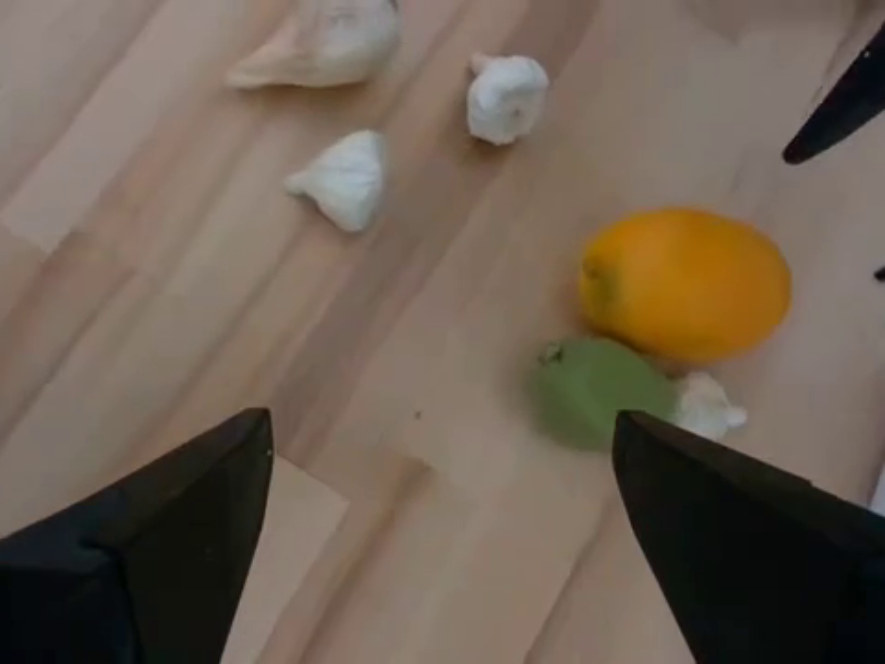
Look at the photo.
**Question:** Cropping away the lower part of the picture bit by bit, which of the green fruit at <592, 380> or the yellow fruit at <683, 275> is the last to remain?
**Answer:** The yellow fruit

**Question:** After the wrist spins the camera 360 degrees about its viewing axis, where does the yellow fruit at <683, 275> appear, left or right?
**Answer:** Right

**Question:** In image coordinates where y increases downward, which object has the bigger y value: the green fruit at <592, 380> or the yellow fruit at <683, 275>?
**Answer:** The green fruit

**Question:** Which of the gripper's sides, right or left, faces away from the green fruit at <592, 380> from the wrist camera's view?
**Answer:** Left

